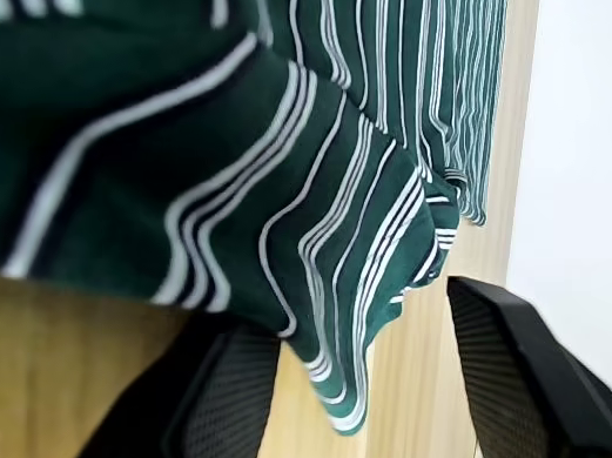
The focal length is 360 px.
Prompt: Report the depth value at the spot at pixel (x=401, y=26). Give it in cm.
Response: Maybe 15.1 centimetres.

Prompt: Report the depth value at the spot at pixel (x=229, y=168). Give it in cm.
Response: Maybe 8.1 centimetres.

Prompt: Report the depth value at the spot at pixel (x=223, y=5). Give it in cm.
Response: Maybe 8.0 centimetres.

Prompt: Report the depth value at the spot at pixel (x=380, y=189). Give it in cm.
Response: Maybe 11.8 centimetres.

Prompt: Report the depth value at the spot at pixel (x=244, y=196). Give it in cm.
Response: Maybe 8.2 centimetres.

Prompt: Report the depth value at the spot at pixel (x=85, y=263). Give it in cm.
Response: Maybe 6.6 centimetres.

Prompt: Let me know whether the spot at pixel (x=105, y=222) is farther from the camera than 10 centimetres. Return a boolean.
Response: false

